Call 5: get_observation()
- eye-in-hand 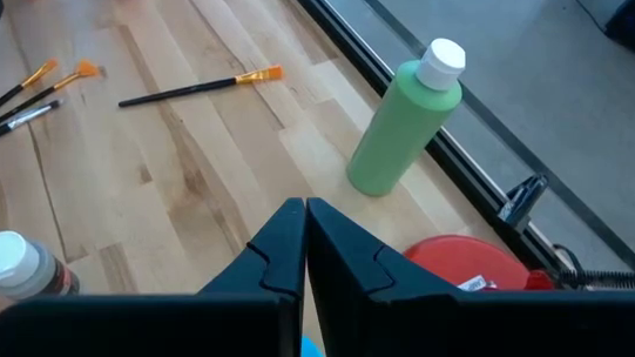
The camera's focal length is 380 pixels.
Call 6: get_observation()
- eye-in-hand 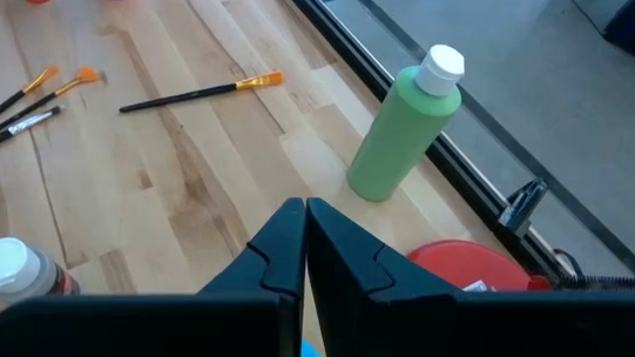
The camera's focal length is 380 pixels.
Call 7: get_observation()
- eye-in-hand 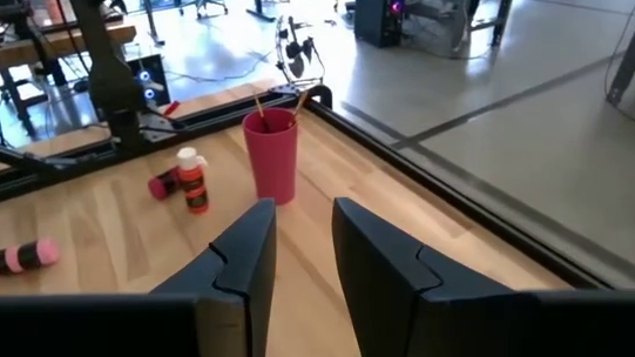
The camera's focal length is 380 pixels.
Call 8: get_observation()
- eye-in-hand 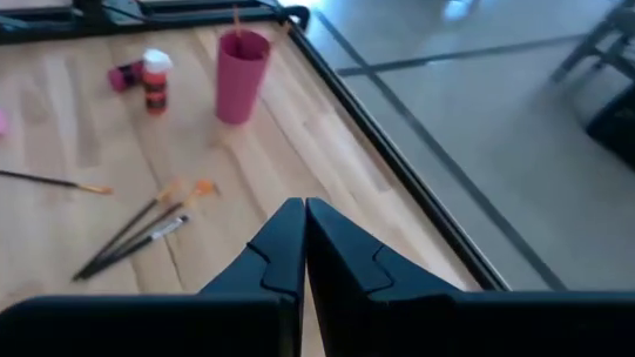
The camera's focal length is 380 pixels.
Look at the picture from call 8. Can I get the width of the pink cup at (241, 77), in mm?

I'd estimate 66 millimetres.

